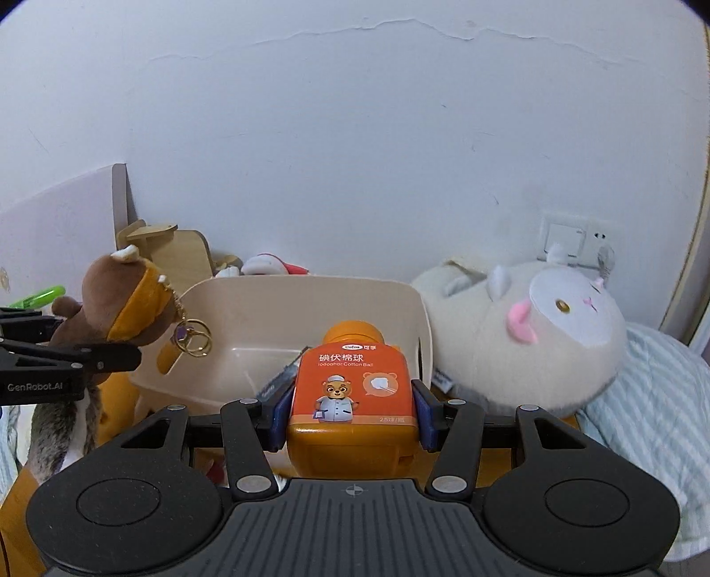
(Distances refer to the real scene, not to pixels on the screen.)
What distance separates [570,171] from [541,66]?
6.86 inches

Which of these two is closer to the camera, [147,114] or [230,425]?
[230,425]

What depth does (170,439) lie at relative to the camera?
69mm

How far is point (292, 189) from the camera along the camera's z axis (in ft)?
1.671

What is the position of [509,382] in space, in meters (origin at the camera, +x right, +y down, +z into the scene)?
(0.145, 0.066, 0.283)

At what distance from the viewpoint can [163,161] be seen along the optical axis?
19.67 inches

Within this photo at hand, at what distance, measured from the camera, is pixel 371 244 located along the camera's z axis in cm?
54.4

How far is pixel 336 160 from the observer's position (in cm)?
47.3

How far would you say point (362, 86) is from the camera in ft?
1.320

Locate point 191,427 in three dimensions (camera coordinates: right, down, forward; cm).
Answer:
(-4.6, 3.3, 8.2)

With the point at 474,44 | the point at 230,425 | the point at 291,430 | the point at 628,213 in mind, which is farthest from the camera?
the point at 628,213

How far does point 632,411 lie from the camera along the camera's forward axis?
1.032 ft

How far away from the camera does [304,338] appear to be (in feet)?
1.452

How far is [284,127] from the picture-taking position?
45.2 centimetres

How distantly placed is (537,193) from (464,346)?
0.316 m

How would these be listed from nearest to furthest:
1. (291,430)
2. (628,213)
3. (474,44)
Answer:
(291,430) < (474,44) < (628,213)

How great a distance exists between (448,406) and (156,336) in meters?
0.191

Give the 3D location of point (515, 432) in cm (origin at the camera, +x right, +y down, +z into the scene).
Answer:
(4.6, 3.5, 8.3)

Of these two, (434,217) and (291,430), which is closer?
(291,430)

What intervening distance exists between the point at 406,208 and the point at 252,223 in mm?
267

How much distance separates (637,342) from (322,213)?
1.858 feet

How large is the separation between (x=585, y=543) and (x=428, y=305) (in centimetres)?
35.0

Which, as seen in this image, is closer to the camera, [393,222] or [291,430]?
[291,430]
